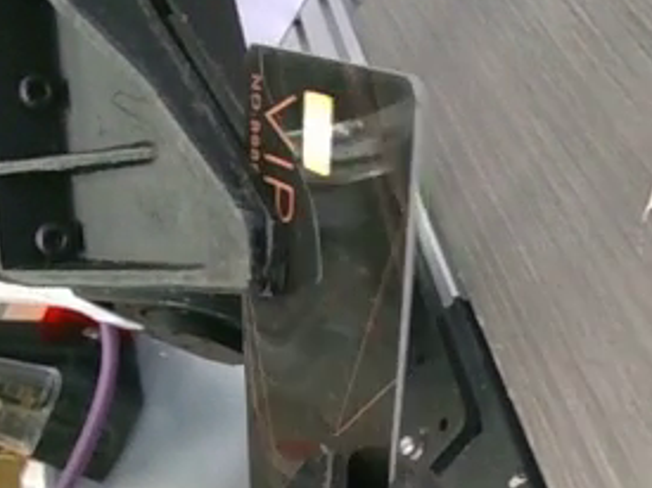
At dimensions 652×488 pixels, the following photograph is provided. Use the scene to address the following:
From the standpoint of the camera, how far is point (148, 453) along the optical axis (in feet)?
2.511

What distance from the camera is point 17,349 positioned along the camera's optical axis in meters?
0.788

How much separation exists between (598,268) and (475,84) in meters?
0.155

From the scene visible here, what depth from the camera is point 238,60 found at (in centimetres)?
19.0

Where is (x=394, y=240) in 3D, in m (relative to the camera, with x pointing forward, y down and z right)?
(0.150, 0.000, 0.010)

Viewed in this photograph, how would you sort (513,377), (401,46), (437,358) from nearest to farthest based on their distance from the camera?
(513,377), (437,358), (401,46)

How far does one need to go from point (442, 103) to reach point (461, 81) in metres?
0.016

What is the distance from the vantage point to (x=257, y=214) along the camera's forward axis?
0.527ft

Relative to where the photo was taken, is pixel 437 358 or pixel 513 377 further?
pixel 437 358

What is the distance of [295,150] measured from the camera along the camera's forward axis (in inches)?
6.33

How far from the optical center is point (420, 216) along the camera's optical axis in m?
0.525

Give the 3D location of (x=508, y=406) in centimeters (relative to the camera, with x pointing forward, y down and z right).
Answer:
(42.3, 6.8, 7.7)

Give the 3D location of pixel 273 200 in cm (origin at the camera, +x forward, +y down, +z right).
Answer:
(16.1, -0.6, -0.8)

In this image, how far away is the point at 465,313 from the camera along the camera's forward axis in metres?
0.464

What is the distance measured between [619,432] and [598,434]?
0.011 metres

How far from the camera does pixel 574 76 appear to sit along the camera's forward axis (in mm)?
447

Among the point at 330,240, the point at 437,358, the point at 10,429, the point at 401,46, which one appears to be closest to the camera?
the point at 330,240

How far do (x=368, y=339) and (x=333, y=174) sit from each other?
0.026m

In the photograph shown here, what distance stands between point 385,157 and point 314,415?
0.040 metres

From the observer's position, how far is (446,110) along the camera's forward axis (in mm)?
534

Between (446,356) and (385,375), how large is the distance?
0.310 m

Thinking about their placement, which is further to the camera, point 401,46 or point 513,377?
point 401,46
